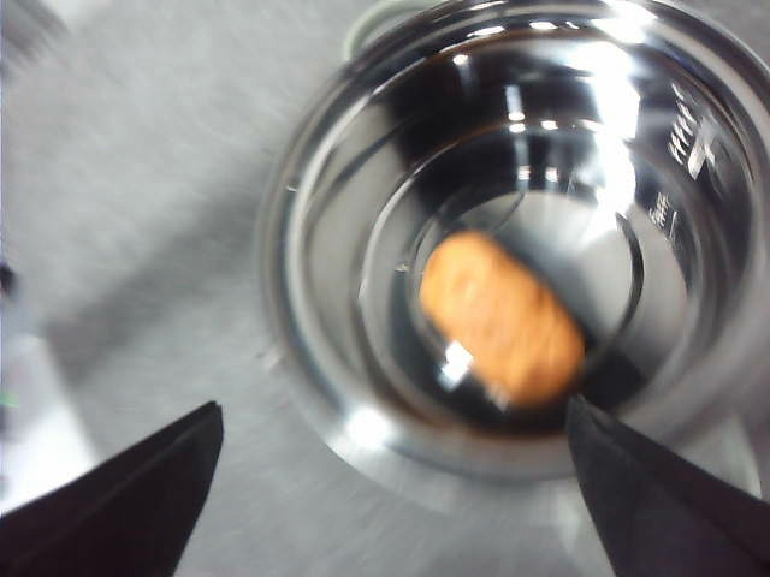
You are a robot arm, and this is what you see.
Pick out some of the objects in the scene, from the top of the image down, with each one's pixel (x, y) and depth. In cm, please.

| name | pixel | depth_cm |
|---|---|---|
| shiny metal bowl | [620, 150] | 28.0 |
| orange food piece | [525, 346] | 25.1 |
| white object | [45, 446] | 43.5 |

